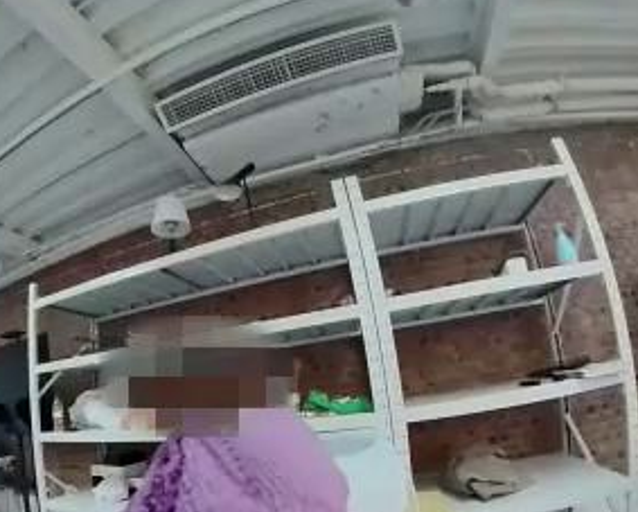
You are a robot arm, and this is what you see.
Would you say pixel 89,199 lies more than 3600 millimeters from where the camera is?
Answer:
no
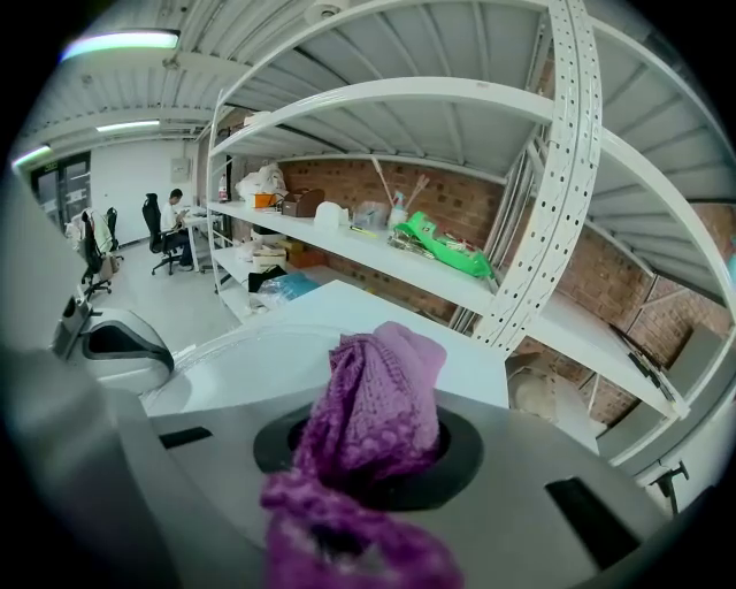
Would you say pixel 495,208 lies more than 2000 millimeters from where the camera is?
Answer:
no
